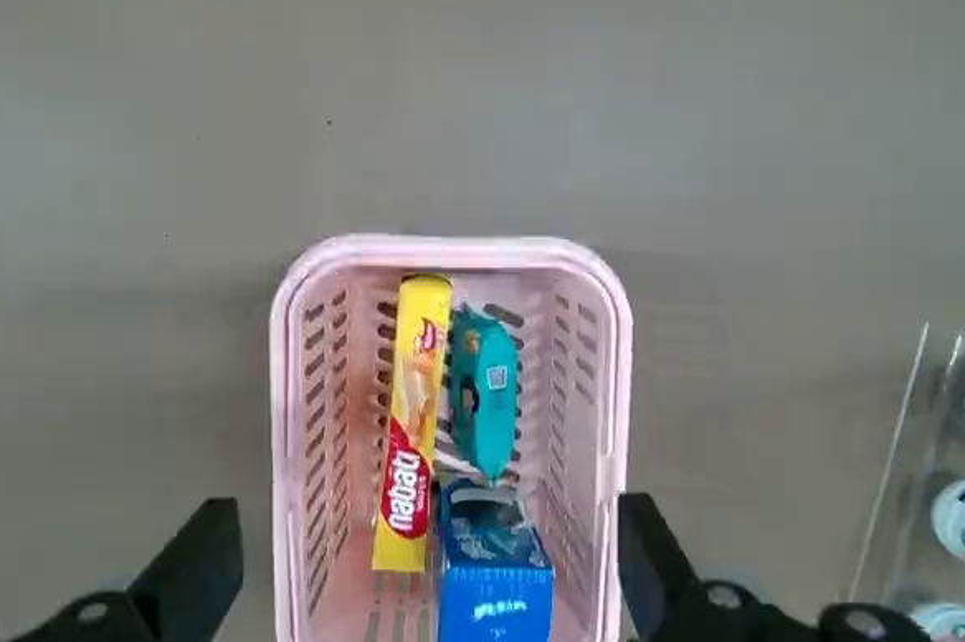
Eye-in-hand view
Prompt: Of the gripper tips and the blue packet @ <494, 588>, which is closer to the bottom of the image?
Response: the blue packet @ <494, 588>

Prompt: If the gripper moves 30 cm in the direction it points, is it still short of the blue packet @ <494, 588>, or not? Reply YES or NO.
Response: NO

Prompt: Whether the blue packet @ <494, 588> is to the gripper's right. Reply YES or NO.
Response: YES

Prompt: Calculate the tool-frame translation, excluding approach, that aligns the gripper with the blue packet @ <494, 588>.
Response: right 2.1 cm, down 13.4 cm

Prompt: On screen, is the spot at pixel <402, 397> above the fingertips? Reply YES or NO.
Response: YES

